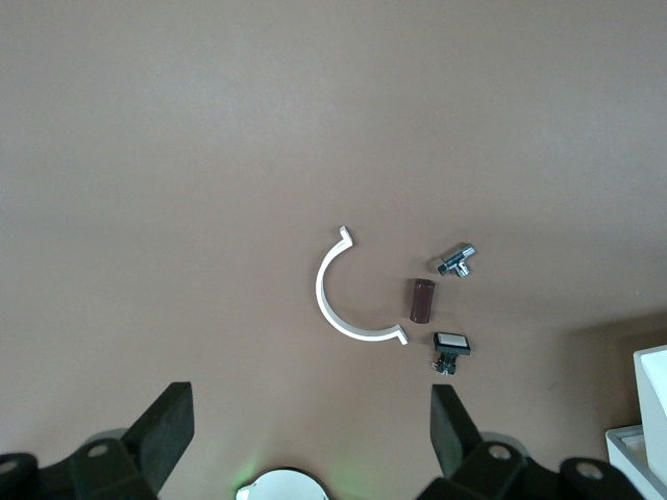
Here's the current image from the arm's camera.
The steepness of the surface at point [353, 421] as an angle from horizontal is 0°.
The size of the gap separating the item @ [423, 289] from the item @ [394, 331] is 2.0 centimeters.
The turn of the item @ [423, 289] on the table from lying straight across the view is 84°.
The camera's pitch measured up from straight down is 15°.
